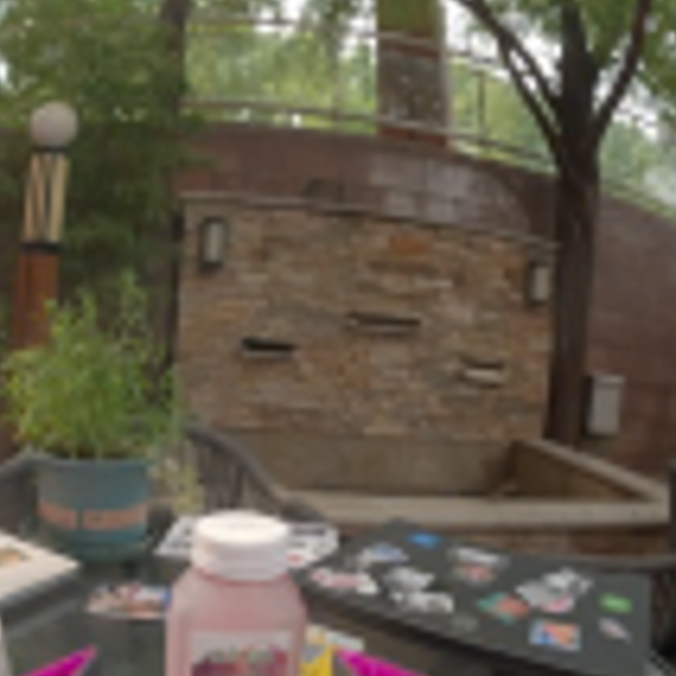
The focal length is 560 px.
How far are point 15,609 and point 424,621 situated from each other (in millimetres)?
353

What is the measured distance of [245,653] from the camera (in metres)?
0.203

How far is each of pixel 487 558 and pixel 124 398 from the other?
1.415ft

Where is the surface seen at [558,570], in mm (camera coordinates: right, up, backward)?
(252, -237, -537)

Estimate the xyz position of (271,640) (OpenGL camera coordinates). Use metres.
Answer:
(-0.024, -0.125, -0.207)

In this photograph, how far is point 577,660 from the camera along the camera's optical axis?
0.358 metres

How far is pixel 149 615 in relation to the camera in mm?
416

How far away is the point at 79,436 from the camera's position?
52.8 cm

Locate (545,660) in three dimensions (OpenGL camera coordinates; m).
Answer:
(0.175, -0.235, -0.359)

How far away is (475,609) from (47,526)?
45.9 cm

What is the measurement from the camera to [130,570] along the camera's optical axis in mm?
502

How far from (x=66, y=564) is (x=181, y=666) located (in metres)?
0.324

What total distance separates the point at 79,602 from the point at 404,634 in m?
0.292

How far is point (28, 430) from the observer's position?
523mm

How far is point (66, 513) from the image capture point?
522mm

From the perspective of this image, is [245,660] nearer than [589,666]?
Yes

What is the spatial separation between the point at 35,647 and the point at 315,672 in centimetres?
21.9

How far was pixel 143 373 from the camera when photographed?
571 mm

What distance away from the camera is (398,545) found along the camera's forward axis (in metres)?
0.593
